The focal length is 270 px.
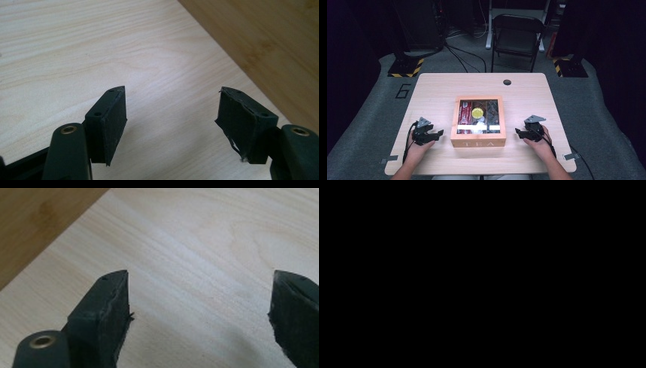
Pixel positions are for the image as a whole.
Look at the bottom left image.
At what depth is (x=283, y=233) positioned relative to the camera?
0.468 feet

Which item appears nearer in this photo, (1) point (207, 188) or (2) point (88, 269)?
(2) point (88, 269)

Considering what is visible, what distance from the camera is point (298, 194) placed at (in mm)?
156

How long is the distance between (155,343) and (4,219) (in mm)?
81

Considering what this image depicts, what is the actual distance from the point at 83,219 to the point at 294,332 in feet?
0.39

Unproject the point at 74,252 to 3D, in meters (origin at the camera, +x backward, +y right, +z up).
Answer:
(-0.142, -0.043, 0.014)

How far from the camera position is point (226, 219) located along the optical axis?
0.488 feet

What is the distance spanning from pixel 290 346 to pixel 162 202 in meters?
0.11

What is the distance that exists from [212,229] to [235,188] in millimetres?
36

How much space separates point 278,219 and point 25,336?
14.0cm

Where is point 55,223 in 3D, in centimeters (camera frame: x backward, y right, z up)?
(-13.9, -5.2, 2.8)

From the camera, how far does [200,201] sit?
0.15 metres

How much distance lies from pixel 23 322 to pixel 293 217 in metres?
0.15

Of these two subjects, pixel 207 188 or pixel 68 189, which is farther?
pixel 207 188

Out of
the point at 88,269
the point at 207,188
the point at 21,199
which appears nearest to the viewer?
the point at 21,199

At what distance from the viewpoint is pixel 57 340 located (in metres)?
0.07

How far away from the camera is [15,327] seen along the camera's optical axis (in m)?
0.12

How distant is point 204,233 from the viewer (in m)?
0.14

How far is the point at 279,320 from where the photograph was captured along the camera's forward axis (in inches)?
3.49

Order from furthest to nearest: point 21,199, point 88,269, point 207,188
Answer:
1. point 207,188
2. point 88,269
3. point 21,199

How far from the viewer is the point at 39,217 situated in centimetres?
12.8

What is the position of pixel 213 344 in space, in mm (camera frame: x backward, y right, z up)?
(-117, 24, -29)

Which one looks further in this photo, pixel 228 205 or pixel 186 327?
pixel 228 205
